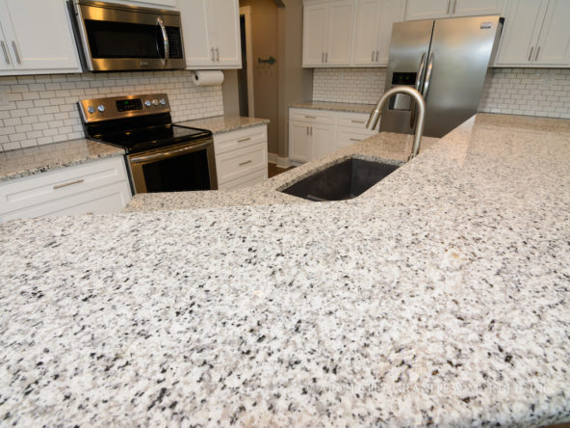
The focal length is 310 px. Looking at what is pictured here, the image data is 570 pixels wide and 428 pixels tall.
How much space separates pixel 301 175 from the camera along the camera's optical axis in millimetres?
1453

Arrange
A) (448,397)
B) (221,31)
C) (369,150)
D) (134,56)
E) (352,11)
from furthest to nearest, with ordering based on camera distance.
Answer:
(352,11) → (221,31) → (134,56) → (369,150) → (448,397)

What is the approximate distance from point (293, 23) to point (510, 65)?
2.57m

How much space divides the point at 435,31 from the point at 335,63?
1337 mm

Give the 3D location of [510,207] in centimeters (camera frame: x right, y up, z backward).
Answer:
(48, 1, -68)

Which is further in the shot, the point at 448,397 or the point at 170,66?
the point at 170,66

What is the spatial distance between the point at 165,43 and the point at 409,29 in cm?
241

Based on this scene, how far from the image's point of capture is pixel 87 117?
92.6 inches

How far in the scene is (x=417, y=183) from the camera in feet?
2.67

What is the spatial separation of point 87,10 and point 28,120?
0.85 metres

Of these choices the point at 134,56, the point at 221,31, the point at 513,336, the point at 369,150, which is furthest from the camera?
the point at 221,31

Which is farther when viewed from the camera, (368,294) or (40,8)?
(40,8)

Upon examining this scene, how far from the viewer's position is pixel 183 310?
0.38 m

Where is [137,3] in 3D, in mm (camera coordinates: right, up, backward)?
(-1094, 1554, -2273)

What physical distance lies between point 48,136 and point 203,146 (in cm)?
111

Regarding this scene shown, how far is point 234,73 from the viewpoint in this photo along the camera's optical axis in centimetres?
357

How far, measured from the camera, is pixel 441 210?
0.66 meters

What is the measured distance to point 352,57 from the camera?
3.98m

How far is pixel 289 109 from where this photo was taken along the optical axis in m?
4.45

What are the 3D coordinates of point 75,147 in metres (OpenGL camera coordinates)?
(-1.47, 0.46, -2.15)

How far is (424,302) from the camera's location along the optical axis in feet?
1.30

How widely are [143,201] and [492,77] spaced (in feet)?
12.6

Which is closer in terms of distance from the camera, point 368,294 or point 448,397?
point 448,397
